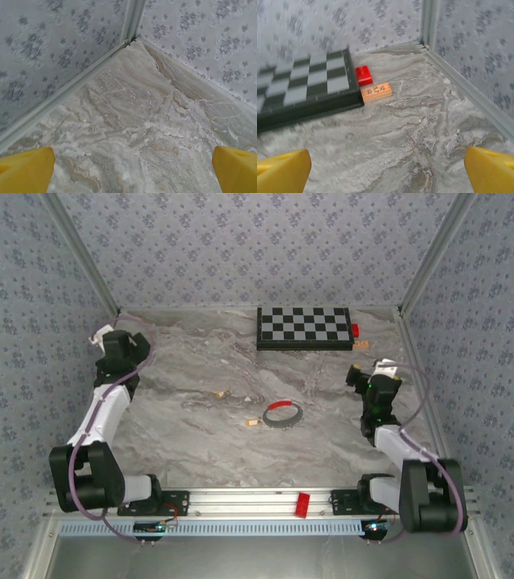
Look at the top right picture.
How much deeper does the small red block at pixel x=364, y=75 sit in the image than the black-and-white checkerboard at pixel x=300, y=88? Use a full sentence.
Behind the black-and-white checkerboard at pixel x=300, y=88, at a greater camera distance, sits the small red block at pixel x=364, y=75, by 0.050 meters.
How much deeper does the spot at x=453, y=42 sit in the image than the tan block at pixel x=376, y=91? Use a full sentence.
Behind the tan block at pixel x=376, y=91, at a greater camera distance, sits the spot at x=453, y=42, by 0.108 meters.
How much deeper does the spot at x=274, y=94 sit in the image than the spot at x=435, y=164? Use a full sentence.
Behind the spot at x=435, y=164, at a greater camera distance, sits the spot at x=274, y=94, by 0.083 meters.
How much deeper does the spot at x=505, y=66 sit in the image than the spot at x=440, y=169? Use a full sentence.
Behind the spot at x=440, y=169, at a greater camera distance, sits the spot at x=505, y=66, by 0.087 meters.
